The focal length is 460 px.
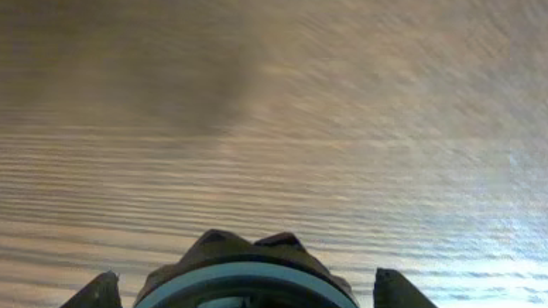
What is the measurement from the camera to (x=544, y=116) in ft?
0.516

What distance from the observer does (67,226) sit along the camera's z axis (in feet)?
0.592

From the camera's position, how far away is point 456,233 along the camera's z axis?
16.6 centimetres

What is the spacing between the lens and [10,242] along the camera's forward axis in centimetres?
18.4

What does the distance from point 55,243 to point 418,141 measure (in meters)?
0.146

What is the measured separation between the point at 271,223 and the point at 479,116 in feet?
0.264

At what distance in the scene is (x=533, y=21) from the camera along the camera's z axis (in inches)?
6.00

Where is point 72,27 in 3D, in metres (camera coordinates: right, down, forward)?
(-0.077, -0.048, 0.166)

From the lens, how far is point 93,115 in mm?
172

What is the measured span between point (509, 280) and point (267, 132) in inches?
3.86

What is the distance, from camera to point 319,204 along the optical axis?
169mm

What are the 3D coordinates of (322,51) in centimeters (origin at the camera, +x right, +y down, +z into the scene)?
(1.7, -3.6, 16.0)

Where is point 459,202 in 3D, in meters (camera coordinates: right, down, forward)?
(0.064, 0.017, 0.164)

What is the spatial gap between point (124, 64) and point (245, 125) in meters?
0.051

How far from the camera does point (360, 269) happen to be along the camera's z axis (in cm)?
17.2

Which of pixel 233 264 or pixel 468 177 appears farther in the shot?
pixel 468 177

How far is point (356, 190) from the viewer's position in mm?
167

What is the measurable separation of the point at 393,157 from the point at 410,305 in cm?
8.8

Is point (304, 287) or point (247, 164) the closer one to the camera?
point (304, 287)

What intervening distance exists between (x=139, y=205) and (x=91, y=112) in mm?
41

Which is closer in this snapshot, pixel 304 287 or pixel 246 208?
pixel 304 287
